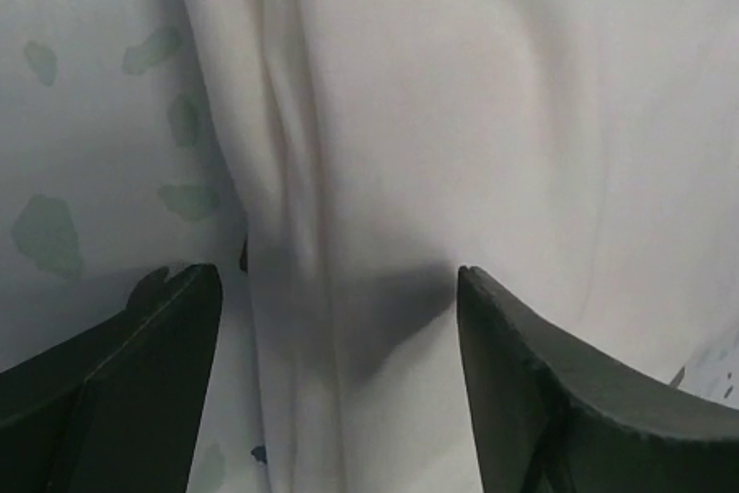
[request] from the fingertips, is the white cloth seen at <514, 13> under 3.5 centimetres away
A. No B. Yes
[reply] A.
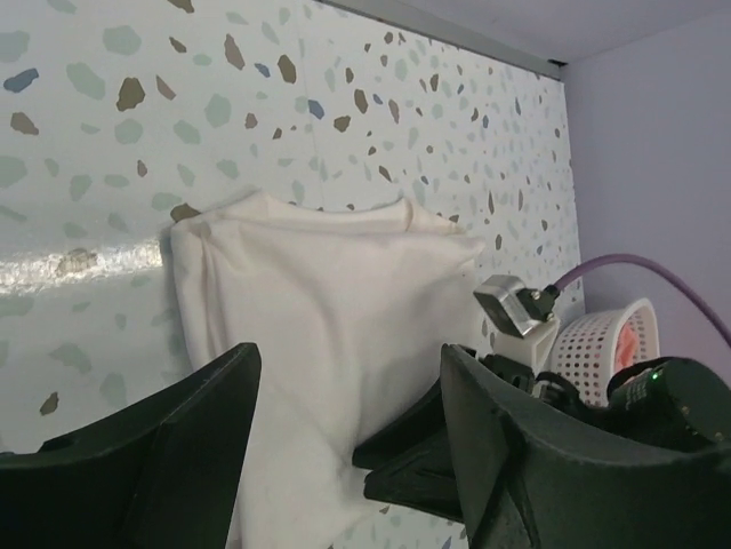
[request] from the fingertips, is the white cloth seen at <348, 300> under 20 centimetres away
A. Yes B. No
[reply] A.
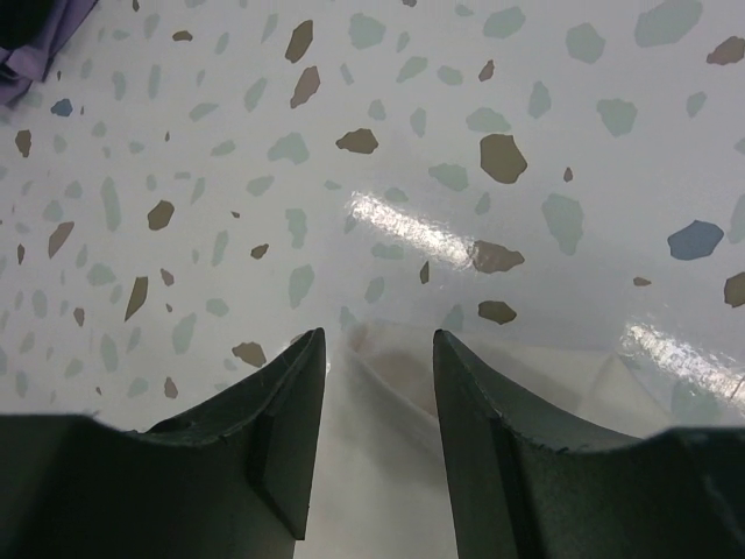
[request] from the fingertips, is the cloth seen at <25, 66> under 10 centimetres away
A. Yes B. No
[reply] B.
